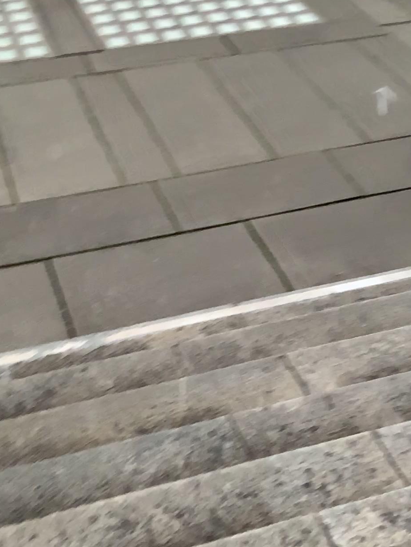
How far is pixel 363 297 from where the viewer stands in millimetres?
3848

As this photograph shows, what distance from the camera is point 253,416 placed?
276 cm

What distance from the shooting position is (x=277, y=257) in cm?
437

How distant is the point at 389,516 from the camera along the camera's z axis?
208 centimetres

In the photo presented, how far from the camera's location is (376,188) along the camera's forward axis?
5.10 meters

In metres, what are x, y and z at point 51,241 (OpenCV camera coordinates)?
(-0.97, -0.20, 4.39)

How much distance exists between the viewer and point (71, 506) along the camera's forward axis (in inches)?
88.9

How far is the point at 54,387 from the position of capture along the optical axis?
10.3 feet

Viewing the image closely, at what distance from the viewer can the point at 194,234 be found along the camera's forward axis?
452 centimetres

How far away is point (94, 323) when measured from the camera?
12.5ft

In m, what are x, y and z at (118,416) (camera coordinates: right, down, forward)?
(-0.36, 0.59, 2.85)

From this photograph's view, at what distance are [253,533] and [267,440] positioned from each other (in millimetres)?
624

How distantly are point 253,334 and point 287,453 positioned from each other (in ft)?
3.55

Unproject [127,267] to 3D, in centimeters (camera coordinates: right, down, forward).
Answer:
(-47, -4, 423)

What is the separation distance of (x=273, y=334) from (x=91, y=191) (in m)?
2.01

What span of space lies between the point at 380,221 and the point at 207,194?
1172 mm
